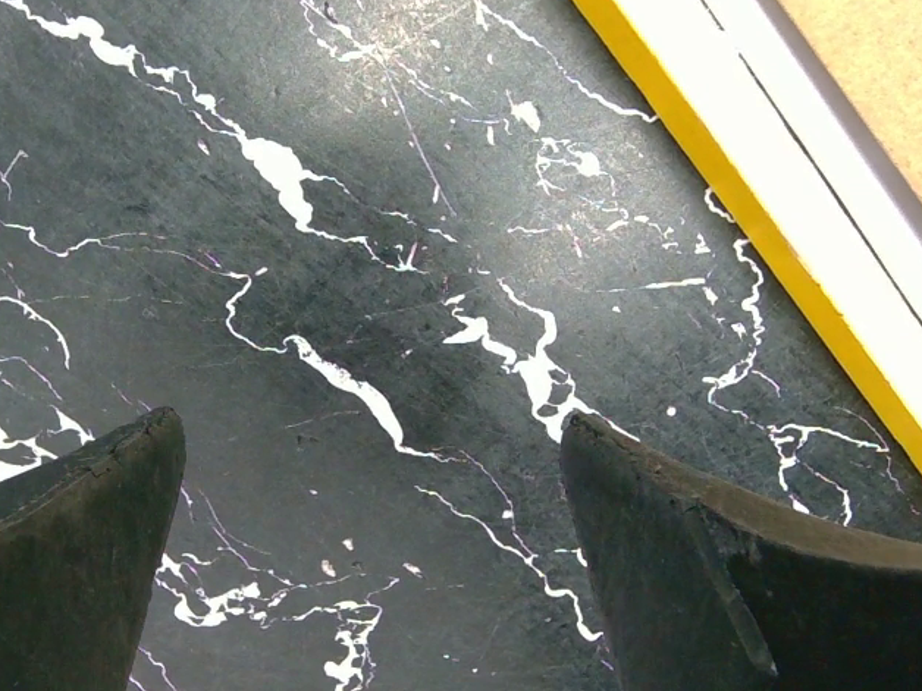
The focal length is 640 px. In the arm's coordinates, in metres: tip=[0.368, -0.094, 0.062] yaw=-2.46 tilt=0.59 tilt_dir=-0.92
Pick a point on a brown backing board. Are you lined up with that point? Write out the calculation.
Brown backing board: at (912, 47)
Where the gripper would land: (369, 365)
Error right in the picture ≈ 0.144 m
Error up in the picture ≈ 0.090 m
Picture right, in the arm's axes = (cos(yaw), sin(yaw)) = (cos(-2.46), sin(-2.46)) = (-0.777, -0.630)
Picture up, in the arm's axes = (-sin(yaw), cos(yaw)) = (0.630, -0.777)
Move = error right × picture right + error up × picture up = 0.144 × (-0.777, -0.630) + 0.090 × (0.630, -0.777) = (-0.055, -0.161) m
Goal = tip + move = (0.368, -0.094) + (-0.055, -0.161) = (0.313, -0.255) m
Distance to move = √((-0.055)² + (-0.161)²) = 0.170 m
Lined up (within 0.02 m)? 0.170 ≥ 0.02, so no
